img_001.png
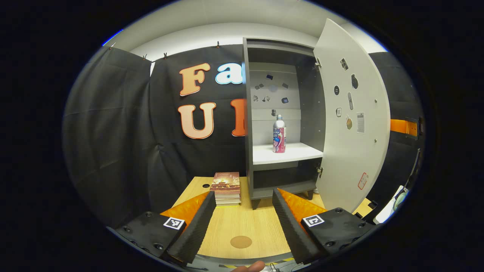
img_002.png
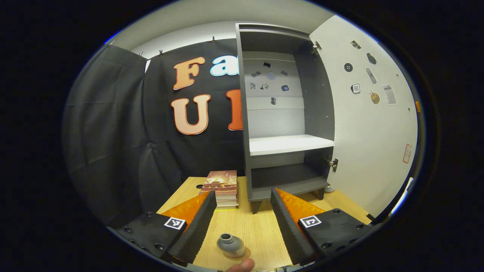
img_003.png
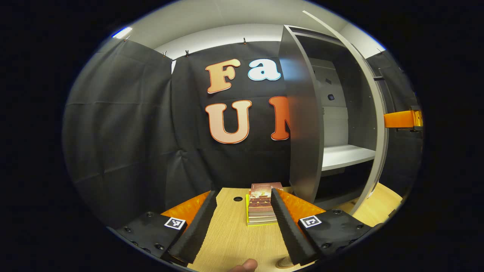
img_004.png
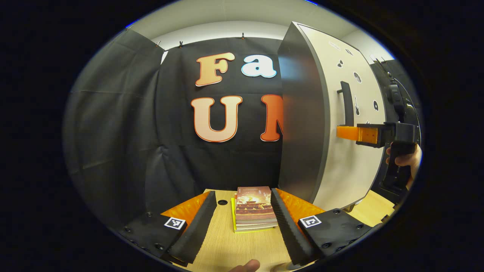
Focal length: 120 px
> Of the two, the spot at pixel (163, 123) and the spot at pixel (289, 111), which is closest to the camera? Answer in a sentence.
Of the spot at pixel (163, 123) and the spot at pixel (289, 111), nearest the camera position is the spot at pixel (289, 111).
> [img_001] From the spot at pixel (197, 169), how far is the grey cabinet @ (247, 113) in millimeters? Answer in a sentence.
In the real scene, the spot at pixel (197, 169) and the grey cabinet @ (247, 113) are separated by 789mm, point to point.
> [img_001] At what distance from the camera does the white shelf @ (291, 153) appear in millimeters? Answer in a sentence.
Measured from the camera, the white shelf @ (291, 153) is 532mm away.
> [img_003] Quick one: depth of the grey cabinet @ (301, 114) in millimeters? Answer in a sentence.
The range from the camera to the grey cabinet @ (301, 114) is 397mm.
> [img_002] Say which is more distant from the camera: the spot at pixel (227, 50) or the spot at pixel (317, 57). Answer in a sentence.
Of the spot at pixel (227, 50) and the spot at pixel (317, 57), the more distant from the viewpoint is the spot at pixel (227, 50).
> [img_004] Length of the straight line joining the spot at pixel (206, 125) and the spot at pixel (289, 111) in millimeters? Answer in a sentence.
The actual distance between the spot at pixel (206, 125) and the spot at pixel (289, 111) is close to 490mm.
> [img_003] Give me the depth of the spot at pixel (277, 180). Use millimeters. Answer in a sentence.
The camera sees the spot at pixel (277, 180) at a depth of 752mm.
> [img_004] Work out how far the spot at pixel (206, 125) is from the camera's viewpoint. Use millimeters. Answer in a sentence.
The distance between the camera and the spot at pixel (206, 125) comes out to 719mm.
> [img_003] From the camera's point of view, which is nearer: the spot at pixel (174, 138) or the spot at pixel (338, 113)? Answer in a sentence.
Weighing the spot at pixel (174, 138) against the spot at pixel (338, 113) for camera distance, the nearer is the spot at pixel (338, 113).
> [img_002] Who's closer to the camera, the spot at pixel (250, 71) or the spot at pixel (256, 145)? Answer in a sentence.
For the spot at pixel (250, 71) versus the spot at pixel (256, 145), closer to the camera is the spot at pixel (256, 145).
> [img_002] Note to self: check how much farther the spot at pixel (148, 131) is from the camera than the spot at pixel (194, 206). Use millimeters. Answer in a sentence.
Behind the spot at pixel (194, 206), at a greater camera distance, sits the spot at pixel (148, 131), by 647mm.
